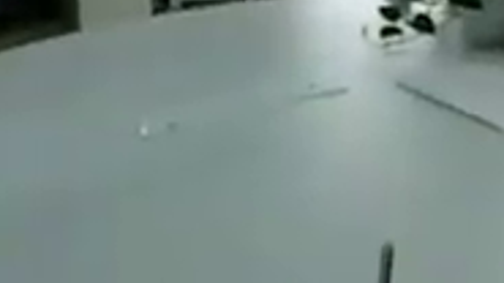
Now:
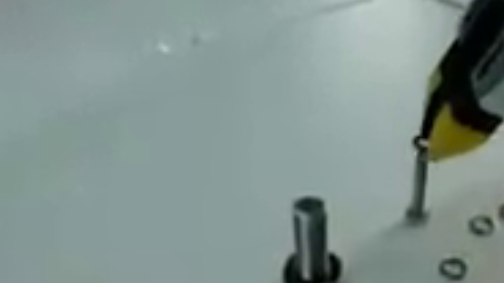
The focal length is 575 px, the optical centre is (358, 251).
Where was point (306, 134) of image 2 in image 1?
[278, 227]
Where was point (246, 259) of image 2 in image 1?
out of view
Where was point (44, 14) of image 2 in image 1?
[28, 88]
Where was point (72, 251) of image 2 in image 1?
out of view
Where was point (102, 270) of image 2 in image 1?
out of view
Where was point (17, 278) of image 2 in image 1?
out of view
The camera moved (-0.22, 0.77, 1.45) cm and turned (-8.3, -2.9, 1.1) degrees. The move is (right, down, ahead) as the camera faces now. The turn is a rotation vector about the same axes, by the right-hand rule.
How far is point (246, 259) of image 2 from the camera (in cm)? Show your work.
Same point in image 1: out of view, so can't triangulate
Estimated depth ≈ 37.4 cm
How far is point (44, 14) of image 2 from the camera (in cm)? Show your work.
Same point in image 1: (28, 88)
Lens distortion: too large to triangulate
Estimated depth ≈ 73.6 cm
